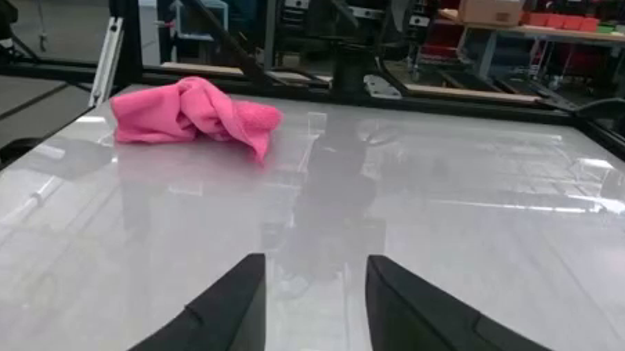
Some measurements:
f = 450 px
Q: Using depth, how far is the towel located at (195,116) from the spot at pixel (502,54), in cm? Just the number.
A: 323.8
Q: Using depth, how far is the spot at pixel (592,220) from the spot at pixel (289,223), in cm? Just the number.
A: 29.9
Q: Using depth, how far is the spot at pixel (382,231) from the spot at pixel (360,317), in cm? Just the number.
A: 11.0
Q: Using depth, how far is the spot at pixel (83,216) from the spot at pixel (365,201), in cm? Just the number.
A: 25.6
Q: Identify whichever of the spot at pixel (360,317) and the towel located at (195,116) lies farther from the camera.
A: towel located at (195,116)
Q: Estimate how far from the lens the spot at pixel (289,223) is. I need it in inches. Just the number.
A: 15.3
